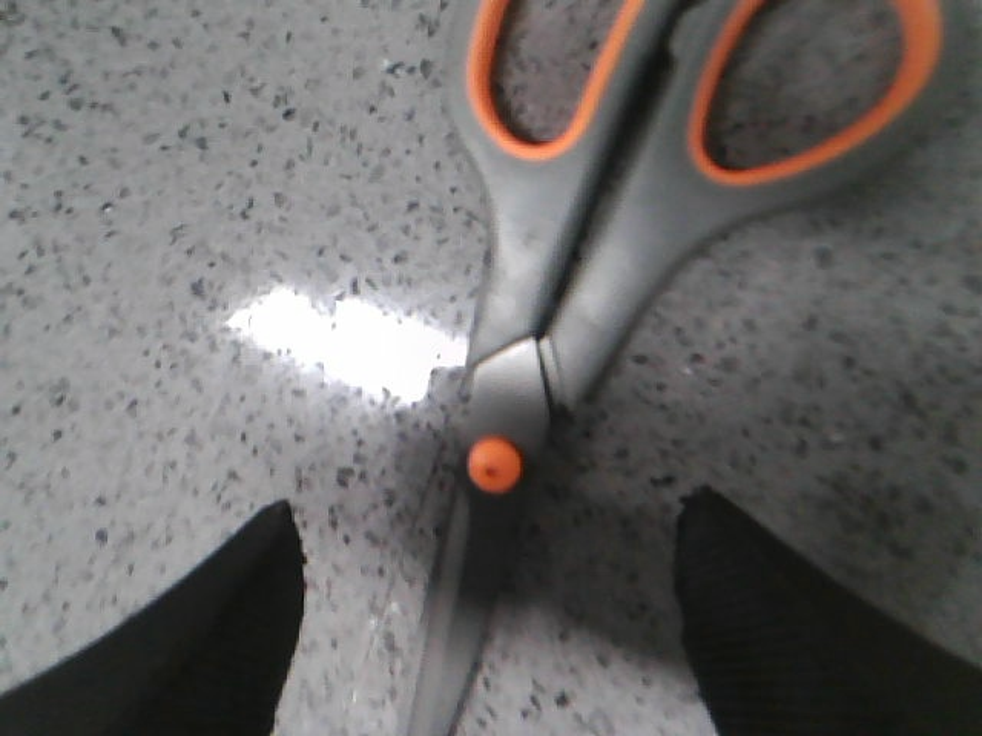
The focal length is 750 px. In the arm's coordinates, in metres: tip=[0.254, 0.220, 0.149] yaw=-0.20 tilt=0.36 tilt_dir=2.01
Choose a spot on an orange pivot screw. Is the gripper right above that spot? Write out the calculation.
Orange pivot screw: at (496, 459)
Going straight down, the gripper lands at: (529, 508)
Error right in the image ≈ -0.006 m
Error up in the image ≈ 0.011 m
Image right, in the arm's axes = (cos(yaw), sin(yaw)) = (cos(-0.20), sin(-0.20)) = (0.980, -0.199)
Image up, in the arm's axes = (-sin(yaw), cos(yaw)) = (0.199, 0.980)
Move = error right * image right + error up * image up = -0.006 * (0.980, -0.199) + 0.011 * (0.199, 0.980) = (-0.004, 0.012) m
Target = tip + move = (0.254, 0.220) + (-0.004, 0.012) = (0.250, 0.232) m
Length of the move = sqrt((-0.004)^2 + 0.012^2) = 0.013 m
Lined up (within 0.02 m)? 0.013 < 0.02, so yes
